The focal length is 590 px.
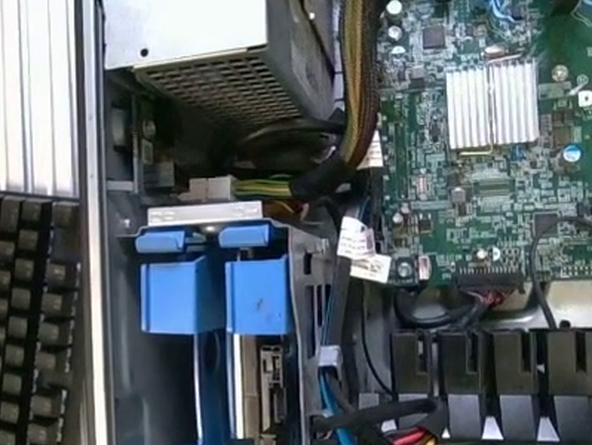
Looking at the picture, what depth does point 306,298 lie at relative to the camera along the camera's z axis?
0.768 feet

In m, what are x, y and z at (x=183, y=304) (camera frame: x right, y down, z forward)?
(-0.042, 0.031, 0.213)

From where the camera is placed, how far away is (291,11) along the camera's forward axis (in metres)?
0.252

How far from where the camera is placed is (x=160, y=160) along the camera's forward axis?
0.830 ft

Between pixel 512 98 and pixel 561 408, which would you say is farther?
pixel 512 98

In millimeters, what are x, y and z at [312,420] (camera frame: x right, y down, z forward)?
(6, 78, 226)

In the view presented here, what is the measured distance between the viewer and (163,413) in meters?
0.254

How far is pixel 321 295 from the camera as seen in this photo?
26.9 centimetres

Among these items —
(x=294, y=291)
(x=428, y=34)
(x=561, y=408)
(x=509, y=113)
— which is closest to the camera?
(x=294, y=291)

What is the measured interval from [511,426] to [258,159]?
0.184m

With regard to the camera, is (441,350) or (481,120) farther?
(481,120)

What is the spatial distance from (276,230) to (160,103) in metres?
0.084

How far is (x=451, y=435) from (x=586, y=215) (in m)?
0.146

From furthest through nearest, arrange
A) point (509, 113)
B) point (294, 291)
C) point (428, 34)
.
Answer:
point (428, 34), point (509, 113), point (294, 291)

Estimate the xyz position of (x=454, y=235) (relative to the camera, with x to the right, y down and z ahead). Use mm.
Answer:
(86, 8, 331)

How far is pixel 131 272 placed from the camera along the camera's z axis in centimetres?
22.6

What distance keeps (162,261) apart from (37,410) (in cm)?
20.5

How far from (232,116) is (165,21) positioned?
7.1 centimetres

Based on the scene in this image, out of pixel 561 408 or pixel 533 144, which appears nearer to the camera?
pixel 561 408

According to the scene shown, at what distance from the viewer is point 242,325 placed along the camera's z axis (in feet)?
0.681

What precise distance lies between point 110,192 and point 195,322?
5.9 centimetres

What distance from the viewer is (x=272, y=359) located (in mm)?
211

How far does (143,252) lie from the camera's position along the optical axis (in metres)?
0.231
